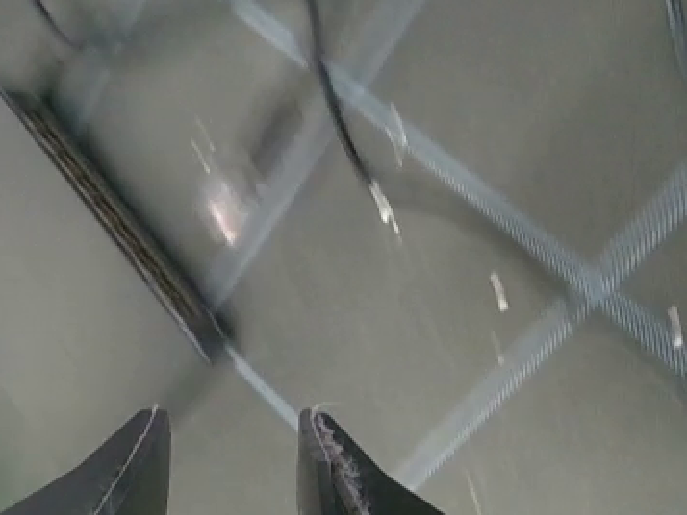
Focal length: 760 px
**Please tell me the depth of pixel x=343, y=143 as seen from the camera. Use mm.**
264 mm or so.

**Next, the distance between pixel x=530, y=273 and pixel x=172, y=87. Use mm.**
151 mm or so.

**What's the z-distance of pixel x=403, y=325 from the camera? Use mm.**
Somewhere near 259 mm.

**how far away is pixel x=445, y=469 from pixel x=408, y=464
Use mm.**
Around 13 mm, point to point.

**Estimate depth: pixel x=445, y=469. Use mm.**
I'd say 256 mm.

